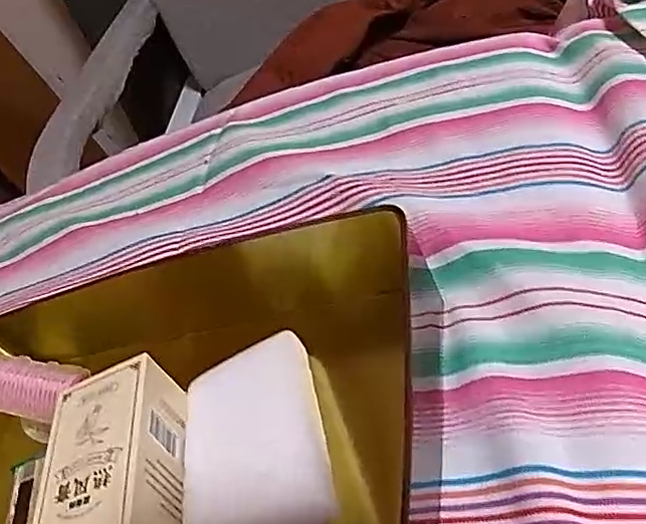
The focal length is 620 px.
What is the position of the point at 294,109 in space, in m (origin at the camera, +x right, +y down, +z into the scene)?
(-0.017, -0.108, 0.432)

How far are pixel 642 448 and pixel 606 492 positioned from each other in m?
0.022

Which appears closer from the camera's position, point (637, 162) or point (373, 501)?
point (373, 501)

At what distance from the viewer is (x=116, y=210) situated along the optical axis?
1.478 ft

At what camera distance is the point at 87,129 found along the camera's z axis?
702 mm

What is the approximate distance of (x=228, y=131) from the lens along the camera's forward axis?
0.444m

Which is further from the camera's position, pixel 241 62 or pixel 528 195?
pixel 241 62

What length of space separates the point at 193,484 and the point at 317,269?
0.107 metres

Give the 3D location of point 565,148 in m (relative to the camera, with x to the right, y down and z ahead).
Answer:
(0.130, -0.062, 0.307)

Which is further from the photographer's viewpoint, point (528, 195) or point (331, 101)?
point (331, 101)

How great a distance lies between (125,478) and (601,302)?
7.81 inches

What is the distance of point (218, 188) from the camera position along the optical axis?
1.325 feet

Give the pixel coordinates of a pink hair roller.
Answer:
[17,385]

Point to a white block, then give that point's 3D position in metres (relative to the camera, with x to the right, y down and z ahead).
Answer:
[258, 446], at (-0.023, 0.070, 0.226)

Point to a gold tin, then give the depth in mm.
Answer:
(238, 275), 284 mm

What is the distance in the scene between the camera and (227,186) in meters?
0.399

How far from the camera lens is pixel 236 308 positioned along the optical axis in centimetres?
29.9

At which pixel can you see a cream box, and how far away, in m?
[97, 486], 0.205 m

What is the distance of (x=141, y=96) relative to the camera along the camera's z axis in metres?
1.105

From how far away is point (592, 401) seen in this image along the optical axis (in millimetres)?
209

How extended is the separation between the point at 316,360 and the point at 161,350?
3.66 inches
